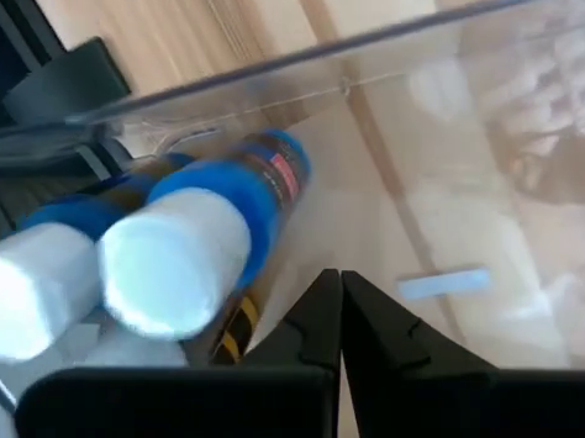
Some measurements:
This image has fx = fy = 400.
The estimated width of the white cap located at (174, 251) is 3 cm.
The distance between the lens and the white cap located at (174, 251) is 8 cm.
